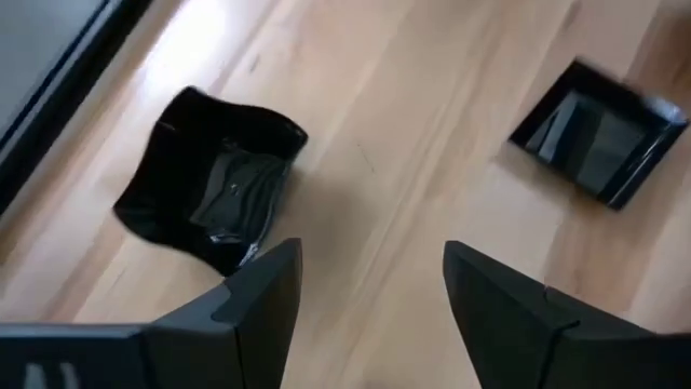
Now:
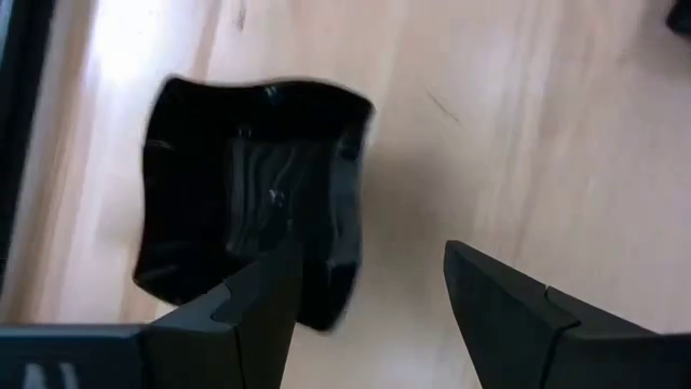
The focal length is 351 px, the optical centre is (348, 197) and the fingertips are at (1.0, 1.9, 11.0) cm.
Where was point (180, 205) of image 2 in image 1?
[166, 171]
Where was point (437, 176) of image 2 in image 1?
[351, 204]
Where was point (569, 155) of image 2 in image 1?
[442, 211]
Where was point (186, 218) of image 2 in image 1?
[166, 181]
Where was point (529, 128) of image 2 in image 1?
[419, 189]
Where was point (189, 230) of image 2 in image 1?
[166, 190]
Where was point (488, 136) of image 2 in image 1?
[390, 187]
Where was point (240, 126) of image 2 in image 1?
[228, 136]
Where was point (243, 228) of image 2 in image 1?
[204, 203]
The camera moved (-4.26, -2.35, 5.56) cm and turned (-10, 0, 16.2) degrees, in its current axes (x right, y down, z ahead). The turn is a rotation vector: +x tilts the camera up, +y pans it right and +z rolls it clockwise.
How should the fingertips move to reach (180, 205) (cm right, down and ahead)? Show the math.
In image 1: (166, 171)
Lens distortion: small
Without the rotation = (166, 171) rotated by (10, 0, -16.2) degrees = (154, 162)
Disparity in y = 162 - 205 = -43 px
Pixels from centre = 162 - 197 = -35 px
Depth = (focal length * move down - pixels from centre * move ahead) / disparity = (351 * (-2.35) - (-35) * 5.56) / (-43) = (-824.85 - (-194.6)) / (-43) = -630.25 / (-43) = 14.7 cm
Right of the camera = (x - centre x) * depth / focal length = (180 - 348) * 14.7 / 351 = -7.0 cm
Down from the camera = (y - centre y) * depth / focal length = (205 - 197) * 14.7 / 351 = 0.3 cm
Offset = (right, down, depth) - fingertips = (-7.0, 0.3, 14.7) - (1.0, 1.9, 11.0) = (-8.0, -1.6, 3.7) cm
Would closing now pinch that exact spot? no
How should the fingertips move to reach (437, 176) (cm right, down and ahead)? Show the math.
In image 1: (351, 204)
Lens distortion: small
Without the rotation = (351, 204) rotated by (10, 0, -16.2) degrees = (344, 142)
Disparity in x = 344 - 437 = -93 px
Pixels from centre = 344 - 348 = -4 px
Depth = (focal length * move right - pixels from centre * move ahead) / disparity = (351 * (-4.26) - (-4) * 5.56) / (-93) = (-1495.26 - (-22.24)) / (-93) = -1473.02 / (-93) = 15.8 cm
Right of the camera = (x - centre x) * depth / focal length = (437 - 348) * 15.8 / 351 = 4.0 cm
Down from the camera = (y - centre y) * depth / focal length = (176 - 197) * 15.8 / 351 = -0.9 cm
Offset = (right, down, depth) - fingertips = (4.0, -0.9, 15.8) - (1.0, 1.9, 11.0) = (3.0, -2.8, 4.8) cm
Would closing now pinch that exact spot? no
